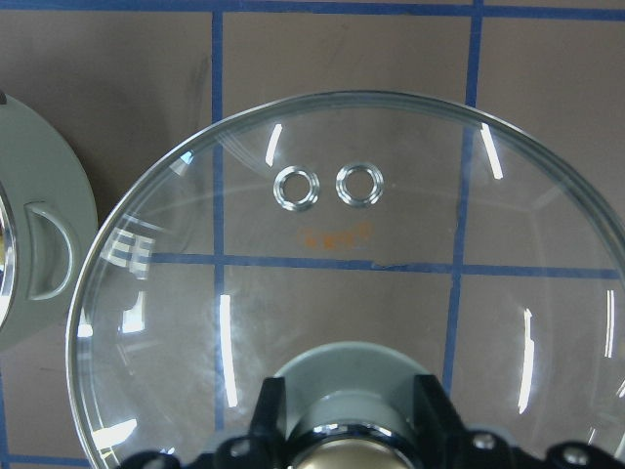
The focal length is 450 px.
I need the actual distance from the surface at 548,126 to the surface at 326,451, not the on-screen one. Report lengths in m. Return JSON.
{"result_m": 0.397}
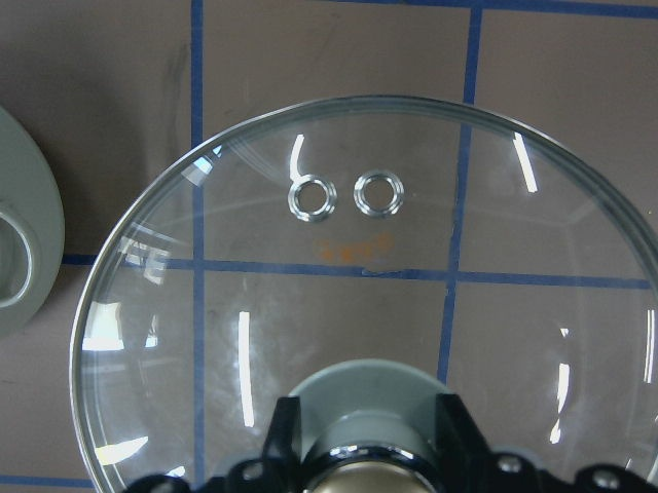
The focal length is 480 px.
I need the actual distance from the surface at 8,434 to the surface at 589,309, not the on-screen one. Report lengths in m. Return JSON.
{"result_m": 0.577}
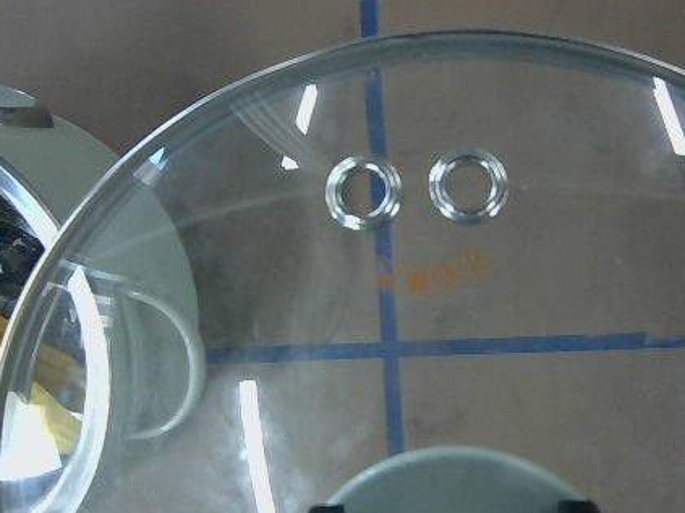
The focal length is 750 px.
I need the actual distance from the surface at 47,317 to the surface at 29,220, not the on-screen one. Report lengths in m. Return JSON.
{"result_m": 0.137}
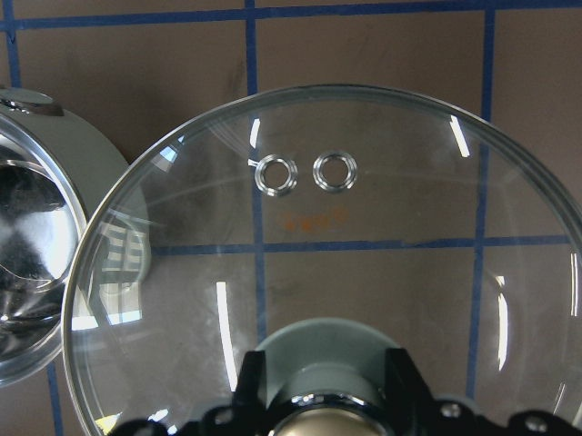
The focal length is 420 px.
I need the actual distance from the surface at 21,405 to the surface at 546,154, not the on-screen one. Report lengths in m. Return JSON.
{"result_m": 0.649}
